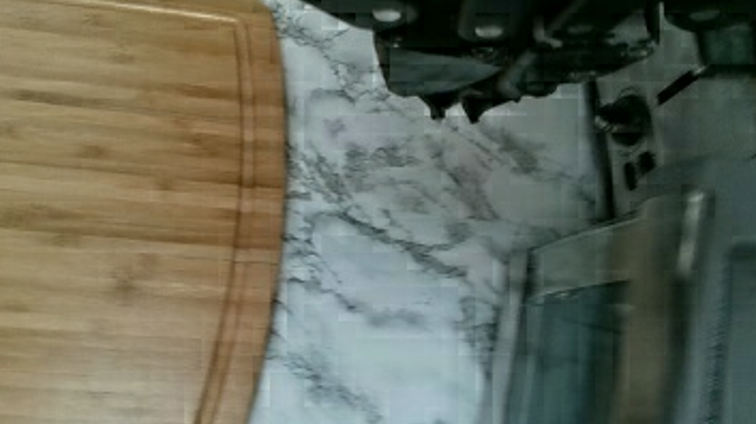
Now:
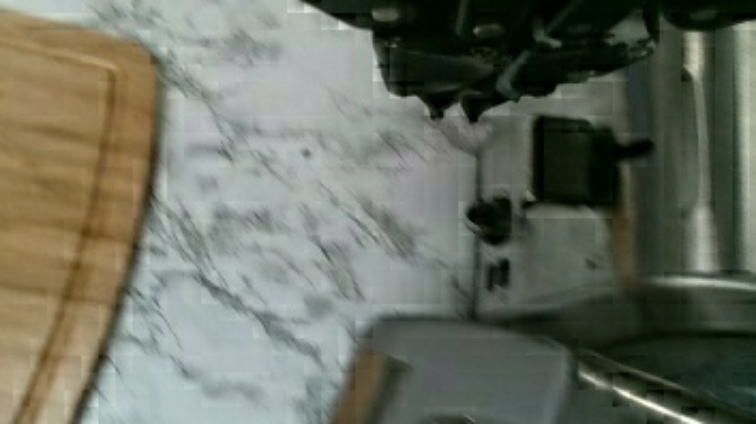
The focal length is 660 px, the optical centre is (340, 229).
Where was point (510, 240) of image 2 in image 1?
[648, 136]
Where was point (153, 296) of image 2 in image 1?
[306, 238]
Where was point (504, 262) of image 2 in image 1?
[644, 156]
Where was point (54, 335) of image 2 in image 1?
[231, 281]
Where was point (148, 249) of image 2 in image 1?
[293, 195]
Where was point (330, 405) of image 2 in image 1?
[486, 321]
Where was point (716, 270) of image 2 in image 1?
out of view
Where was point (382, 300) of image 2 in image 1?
[516, 218]
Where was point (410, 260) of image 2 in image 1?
[535, 176]
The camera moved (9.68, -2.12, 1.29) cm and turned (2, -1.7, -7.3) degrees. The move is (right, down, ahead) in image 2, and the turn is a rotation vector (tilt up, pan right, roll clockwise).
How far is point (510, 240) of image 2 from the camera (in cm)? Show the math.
In image 1: (648, 136)
Lens distortion: small
With the camera's turn undone = (648, 136) rotated by (-2, 1.7, 7.3) degrees = (679, 200)
Shift in x = 679 - 510 = 169 px
Pixels from centre = 679 - 340 = 339 px
Depth = (focal length × move right - pixels from centre × move ahead) / shift = (660 × 9.68 - 339 × 1.29) / 169 = (6388.8 - 437.31) / 169 = 5951.49 / 169 = 35.2 cm
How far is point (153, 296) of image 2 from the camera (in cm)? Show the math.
In image 1: (306, 238)
Lens distortion: small
With the camera's turn undone = (306, 238) rotated by (-2, 1.7, 7.3) degrees = (323, 258)
Shift in x = 323 - 153 = 170 px
Pixels from centre = 323 - 340 = -17 px
Depth = (focal length × move right - pixels from centre × move ahead) / shift = (660 × 9.68 - (-17) × 1.29) / 170 = (6388.8 - (-21.93)) / 170 = 6410.73 / 170 = 37.7 cm
